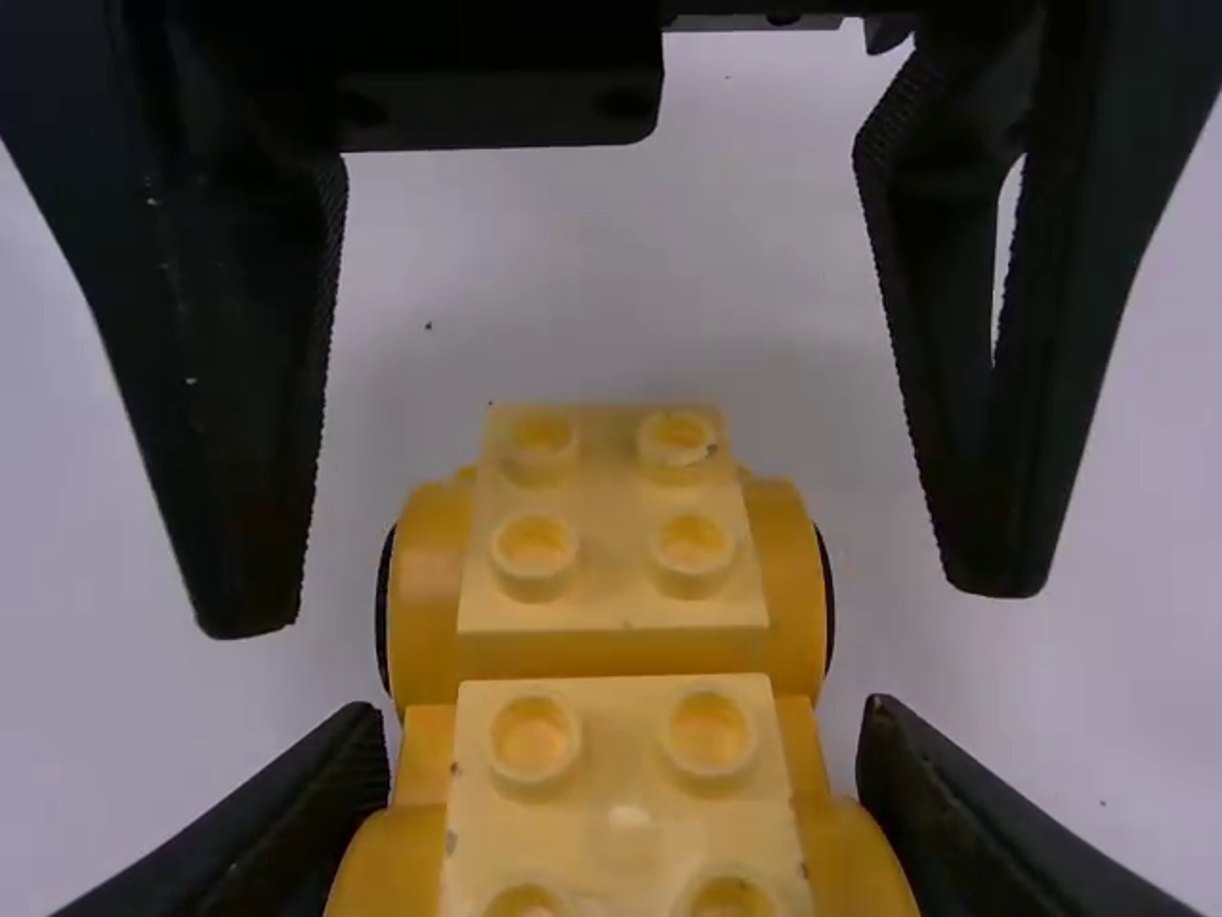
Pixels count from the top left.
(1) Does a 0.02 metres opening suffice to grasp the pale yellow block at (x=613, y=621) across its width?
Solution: no
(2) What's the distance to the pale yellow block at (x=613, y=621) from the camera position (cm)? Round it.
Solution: Depth: 8 centimetres.
